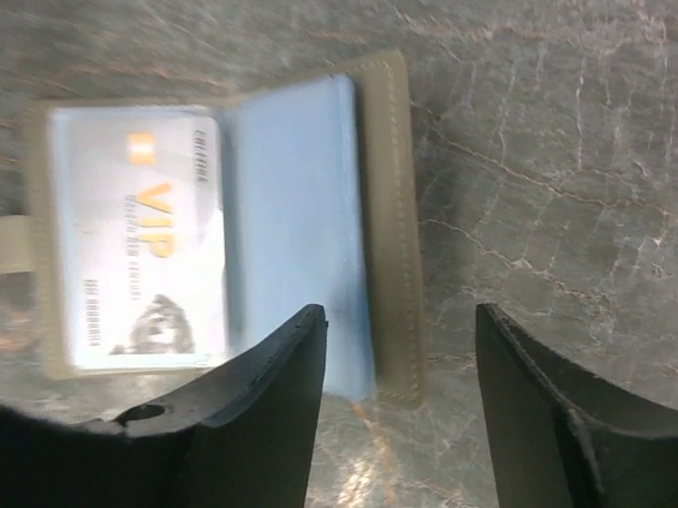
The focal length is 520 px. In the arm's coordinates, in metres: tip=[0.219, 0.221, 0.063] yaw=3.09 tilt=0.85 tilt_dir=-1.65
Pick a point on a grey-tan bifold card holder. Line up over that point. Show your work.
Grey-tan bifold card holder: pixel (221, 208)
Spot straight below the gripper: (400, 310)
Error right in the image ≈ -0.064 m
Error up in the image ≈ 0.033 m
Image right, in the arm's axes = (cos(yaw), sin(yaw)) = (cos(3.09), sin(3.09)) = (-0.999, 0.052)
Image up, in the arm's axes = (-sin(yaw), cos(yaw)) = (-0.052, -0.999)
Move = error right * image right + error up * image up = -0.064 * (-0.999, 0.052) + 0.033 * (-0.052, -0.999) = (0.062, -0.036) m
New position = tip + move = (0.219, 0.221) + (0.062, -0.036) = (0.281, 0.185) m
Distance to move = sqrt(0.062^2 + (-0.036)^2) = 0.072 m
Lined up before moving (within 0.02 m)? 0.072 >= 0.02, so no
